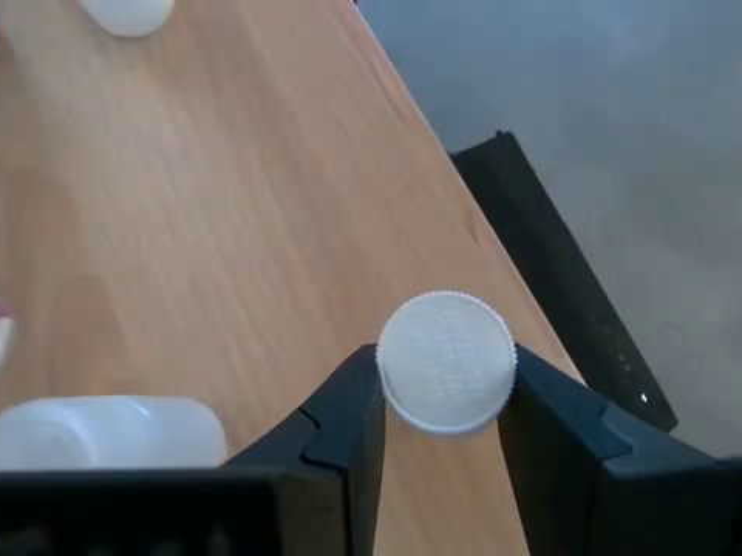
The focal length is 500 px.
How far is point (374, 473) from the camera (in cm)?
8.5
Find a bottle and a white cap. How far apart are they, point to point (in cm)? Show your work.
Bottle: pixel (91, 431), depth ≈ 9.6 cm
White cap: pixel (444, 354), depth ≈ 9.0 cm
Difference across the image ≈ 7.0 cm
Depth difference = 9.6 − 9.0 = 0.6 cm
Total distance = √(difference across the image² + depth difference²) = √(7.0² + 0.6²) = 7.0 cm
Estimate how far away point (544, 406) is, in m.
0.075
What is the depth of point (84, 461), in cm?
9.3
